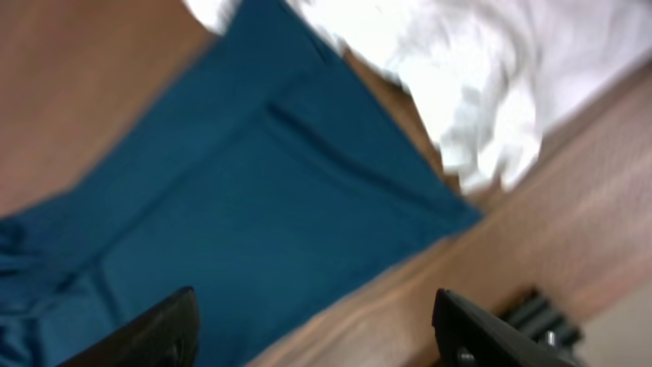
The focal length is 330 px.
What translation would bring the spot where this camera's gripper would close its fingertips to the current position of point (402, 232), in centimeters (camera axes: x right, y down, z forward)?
(9.0, 2.2, 27.7)

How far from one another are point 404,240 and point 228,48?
31.1 cm

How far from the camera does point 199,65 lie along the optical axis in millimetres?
416

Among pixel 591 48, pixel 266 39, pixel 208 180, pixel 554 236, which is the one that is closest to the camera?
pixel 591 48

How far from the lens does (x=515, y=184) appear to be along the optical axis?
346mm

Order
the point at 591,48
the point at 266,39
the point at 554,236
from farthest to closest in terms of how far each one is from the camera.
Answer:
the point at 266,39 > the point at 554,236 > the point at 591,48

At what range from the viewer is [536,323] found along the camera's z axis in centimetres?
33.2

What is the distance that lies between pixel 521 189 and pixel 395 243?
143 mm

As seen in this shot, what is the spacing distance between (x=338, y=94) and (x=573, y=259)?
30.4 centimetres

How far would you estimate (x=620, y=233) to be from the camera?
329 mm

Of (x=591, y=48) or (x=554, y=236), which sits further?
(x=554, y=236)

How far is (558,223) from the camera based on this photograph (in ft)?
1.115

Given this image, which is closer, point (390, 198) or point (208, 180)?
point (390, 198)

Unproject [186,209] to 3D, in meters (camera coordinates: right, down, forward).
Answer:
(-0.177, 0.035, 0.428)

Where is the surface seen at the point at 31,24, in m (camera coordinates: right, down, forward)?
(-0.418, -0.226, 0.470)

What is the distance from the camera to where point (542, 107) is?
1.030 ft

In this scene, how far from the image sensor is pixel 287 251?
40.1 centimetres

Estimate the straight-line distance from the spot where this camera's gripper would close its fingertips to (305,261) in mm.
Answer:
309

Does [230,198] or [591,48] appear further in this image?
[230,198]

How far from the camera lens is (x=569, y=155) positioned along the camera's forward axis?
1.096 feet

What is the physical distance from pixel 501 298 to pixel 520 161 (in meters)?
0.154

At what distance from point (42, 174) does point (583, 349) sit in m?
0.722

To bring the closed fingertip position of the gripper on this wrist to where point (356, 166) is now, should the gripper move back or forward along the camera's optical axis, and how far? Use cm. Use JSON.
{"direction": "forward", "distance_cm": 28.4}

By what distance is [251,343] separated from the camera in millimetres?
419

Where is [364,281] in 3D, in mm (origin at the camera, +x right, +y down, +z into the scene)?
(48, 116, 384)

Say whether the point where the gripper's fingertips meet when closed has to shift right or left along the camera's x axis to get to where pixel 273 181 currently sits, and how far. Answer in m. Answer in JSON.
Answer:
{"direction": "left", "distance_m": 0.059}

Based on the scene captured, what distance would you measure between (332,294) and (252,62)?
0.293 meters
